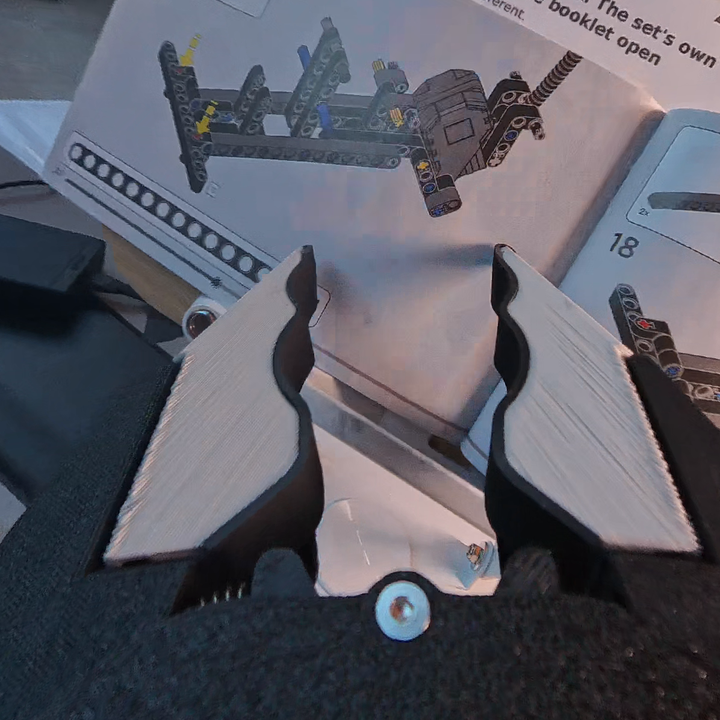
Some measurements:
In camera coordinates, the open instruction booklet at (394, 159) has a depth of 15 centimetres.
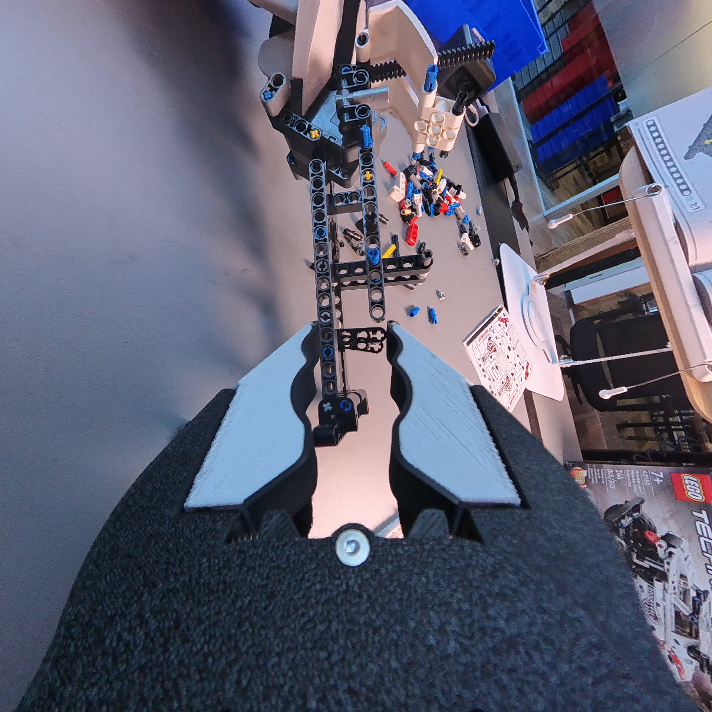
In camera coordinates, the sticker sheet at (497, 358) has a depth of 35 centimetres.
